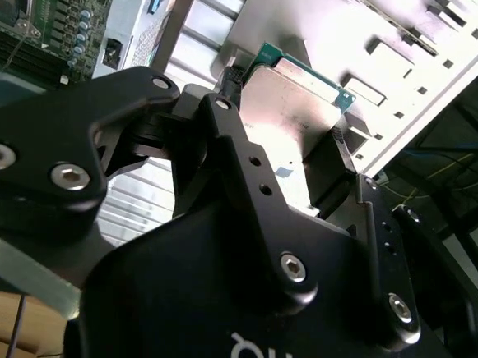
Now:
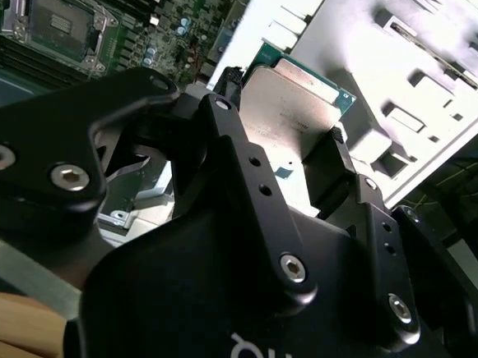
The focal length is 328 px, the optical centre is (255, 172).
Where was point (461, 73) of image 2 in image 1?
[418, 38]
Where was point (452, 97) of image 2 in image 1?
[412, 66]
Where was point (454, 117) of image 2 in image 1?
[419, 90]
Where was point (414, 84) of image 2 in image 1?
[370, 52]
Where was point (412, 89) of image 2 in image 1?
[369, 57]
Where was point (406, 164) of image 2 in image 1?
[366, 139]
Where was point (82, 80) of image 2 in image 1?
[18, 46]
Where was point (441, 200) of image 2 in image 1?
[432, 194]
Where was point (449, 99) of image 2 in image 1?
[409, 69]
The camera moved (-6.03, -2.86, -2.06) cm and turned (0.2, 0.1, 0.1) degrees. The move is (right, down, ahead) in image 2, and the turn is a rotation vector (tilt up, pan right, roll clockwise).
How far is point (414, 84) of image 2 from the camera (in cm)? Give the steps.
In image 1: (370, 52)
Lens distortion: small
Corrected for the turn = (370, 52) rotated by (-0.2, -0.1, -0.1) degrees = (369, 53)
Disparity in x = 369 - 414 = -45 px
Pixels from centre = 369 - 255 = 114 px
Depth = (focal length * move right - pixels from centre * move ahead) / disparity = (328 * (-6.03) - 114 * (-2.06)) / (-45) = (-1977.84 - (-234.84)) / (-45) = -1743 / (-45) = 38.7 cm
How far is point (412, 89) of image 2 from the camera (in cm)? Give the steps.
In image 1: (369, 57)
Lens distortion: small
Corrected for the turn = (369, 57) rotated by (-0.2, -0.1, -0.1) degrees = (368, 58)
Disparity in x = 368 - 412 = -44 px
Pixels from centre = 368 - 255 = 113 px
Depth = (focal length * move right - pixels from centre * move ahead) / disparity = (328 * (-6.03) - 113 * (-2.06)) / (-44) = (-1977.84 - (-232.78)) / (-44) = -1745.06 / (-44) = 39.7 cm
